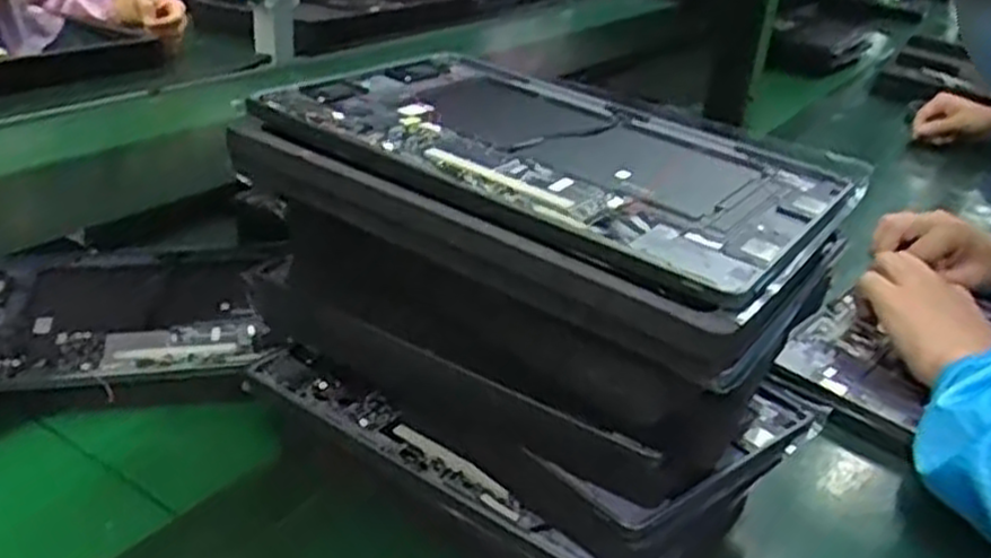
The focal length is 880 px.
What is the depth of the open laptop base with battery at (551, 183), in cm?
44.7
